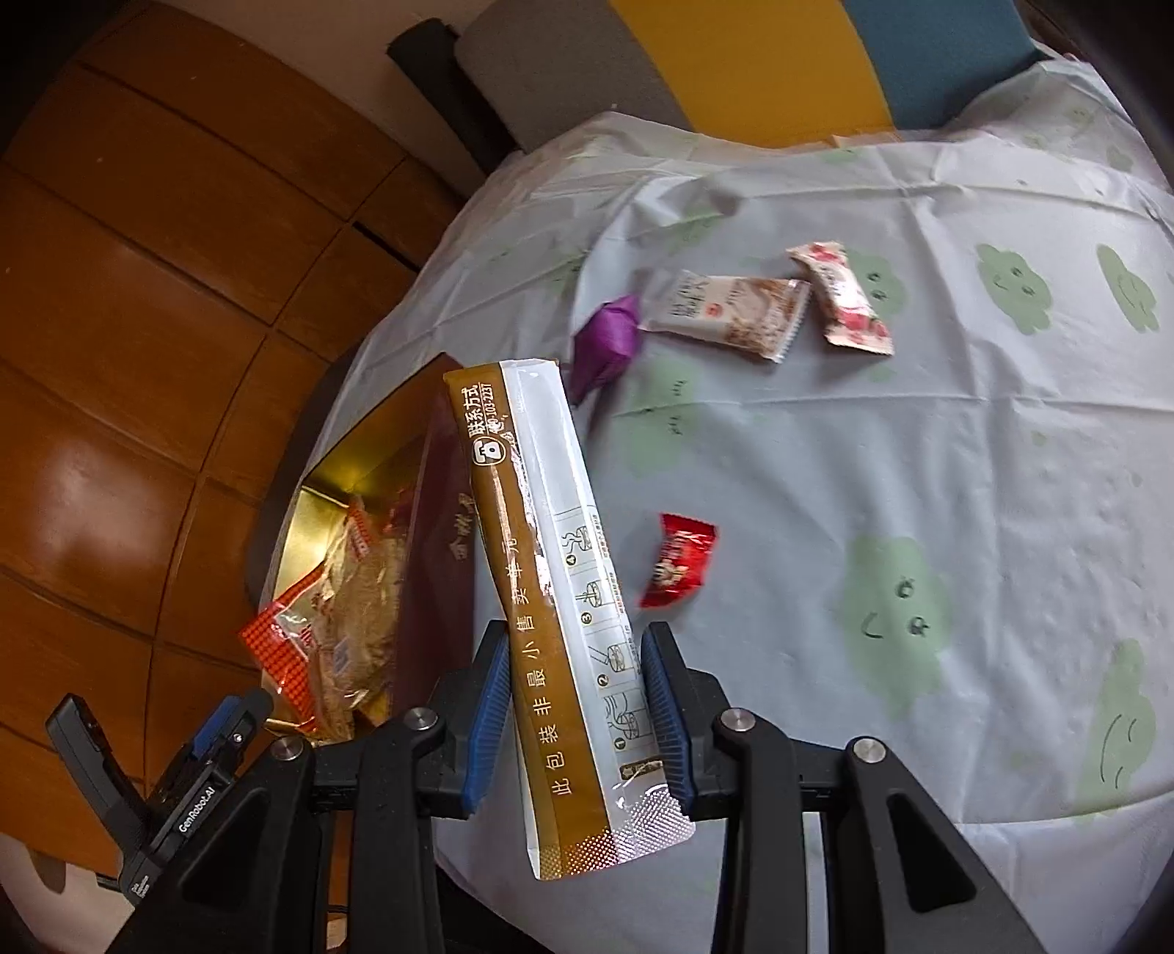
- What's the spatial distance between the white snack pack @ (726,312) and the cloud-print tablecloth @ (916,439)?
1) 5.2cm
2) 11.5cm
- 2
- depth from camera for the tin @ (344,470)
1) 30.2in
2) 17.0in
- 2
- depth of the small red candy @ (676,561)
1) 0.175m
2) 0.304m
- 1
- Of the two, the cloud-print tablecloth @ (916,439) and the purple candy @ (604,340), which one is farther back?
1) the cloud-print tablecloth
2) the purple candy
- 2
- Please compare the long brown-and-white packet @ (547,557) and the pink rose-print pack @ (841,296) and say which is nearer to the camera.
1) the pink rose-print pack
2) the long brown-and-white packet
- 2
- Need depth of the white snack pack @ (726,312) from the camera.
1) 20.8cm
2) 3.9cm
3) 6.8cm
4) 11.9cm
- 1
